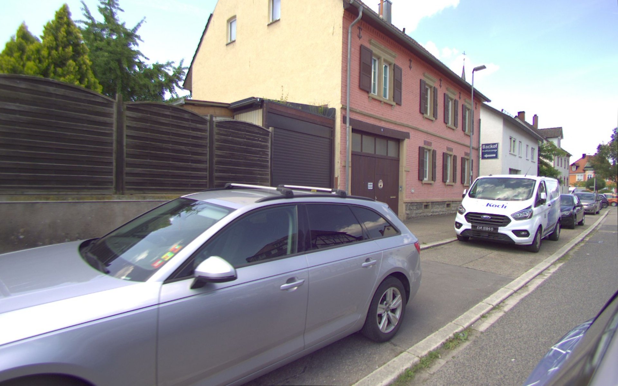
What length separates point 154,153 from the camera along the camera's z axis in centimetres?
629

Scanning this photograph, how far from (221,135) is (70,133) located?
2.91 metres

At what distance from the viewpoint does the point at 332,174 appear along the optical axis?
10854 mm

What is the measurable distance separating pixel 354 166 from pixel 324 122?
88.7 inches

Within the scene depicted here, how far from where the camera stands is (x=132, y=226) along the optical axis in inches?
110

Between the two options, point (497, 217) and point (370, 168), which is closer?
point (497, 217)

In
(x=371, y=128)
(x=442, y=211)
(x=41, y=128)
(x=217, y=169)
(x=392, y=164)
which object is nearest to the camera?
(x=41, y=128)

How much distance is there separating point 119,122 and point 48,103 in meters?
1.02

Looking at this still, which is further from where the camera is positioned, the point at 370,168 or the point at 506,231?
the point at 370,168

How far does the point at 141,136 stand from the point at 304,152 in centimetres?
483

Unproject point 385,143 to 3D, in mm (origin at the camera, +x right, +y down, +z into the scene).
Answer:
(3741, -2061, 14848)

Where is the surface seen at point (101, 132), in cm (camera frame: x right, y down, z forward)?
(-358, -96, 563)

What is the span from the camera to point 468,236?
918cm

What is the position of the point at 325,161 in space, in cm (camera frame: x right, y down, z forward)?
(70, -89, 1065)

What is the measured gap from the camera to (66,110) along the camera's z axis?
5298mm

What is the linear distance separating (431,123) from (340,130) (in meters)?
7.36

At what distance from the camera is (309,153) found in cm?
1001

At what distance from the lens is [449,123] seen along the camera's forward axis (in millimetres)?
17334

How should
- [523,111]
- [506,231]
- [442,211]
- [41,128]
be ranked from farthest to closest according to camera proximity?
1. [523,111]
2. [442,211]
3. [506,231]
4. [41,128]

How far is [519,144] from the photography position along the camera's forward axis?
1124 inches

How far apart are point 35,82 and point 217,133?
326cm

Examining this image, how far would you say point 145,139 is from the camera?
6195mm

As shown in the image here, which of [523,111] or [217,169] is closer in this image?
[217,169]
